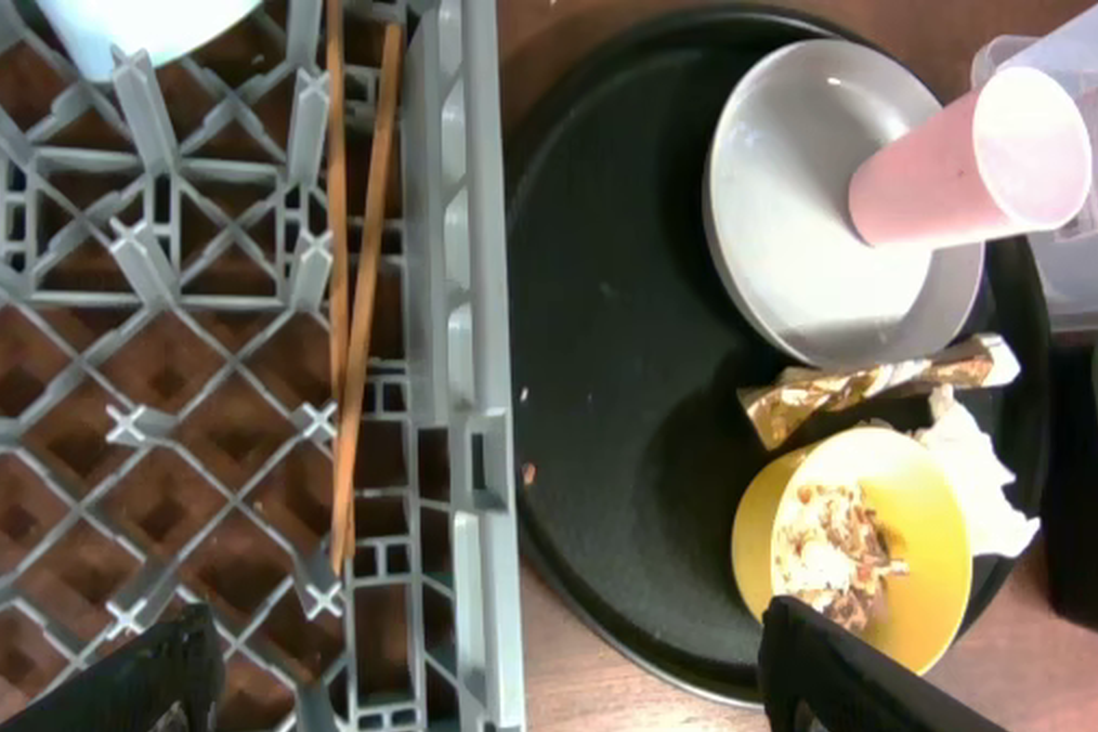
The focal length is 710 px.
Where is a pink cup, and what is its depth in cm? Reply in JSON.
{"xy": [982, 176], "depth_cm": 30.8}
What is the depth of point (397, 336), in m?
0.304
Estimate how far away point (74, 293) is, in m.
0.262
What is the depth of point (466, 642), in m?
0.231
